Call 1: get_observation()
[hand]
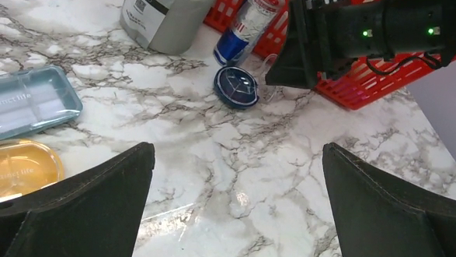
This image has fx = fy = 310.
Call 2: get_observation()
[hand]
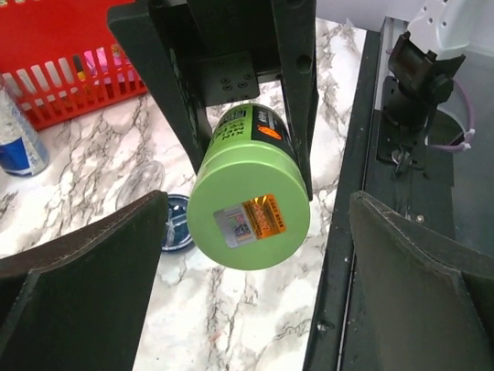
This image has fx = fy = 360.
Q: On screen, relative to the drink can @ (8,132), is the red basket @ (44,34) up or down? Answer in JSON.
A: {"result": "up"}
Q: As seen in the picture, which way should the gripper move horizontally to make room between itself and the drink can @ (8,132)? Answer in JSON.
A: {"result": "right"}
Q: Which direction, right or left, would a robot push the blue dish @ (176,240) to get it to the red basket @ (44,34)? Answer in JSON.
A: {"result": "left"}
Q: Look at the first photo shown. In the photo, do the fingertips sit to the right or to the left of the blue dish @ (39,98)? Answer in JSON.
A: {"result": "right"}
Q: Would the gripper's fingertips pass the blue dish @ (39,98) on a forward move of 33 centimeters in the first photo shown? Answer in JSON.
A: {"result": true}
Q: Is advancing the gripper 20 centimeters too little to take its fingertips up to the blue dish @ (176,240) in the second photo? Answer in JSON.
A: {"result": false}
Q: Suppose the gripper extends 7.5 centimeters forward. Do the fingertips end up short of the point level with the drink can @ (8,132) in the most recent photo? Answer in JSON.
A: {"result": true}
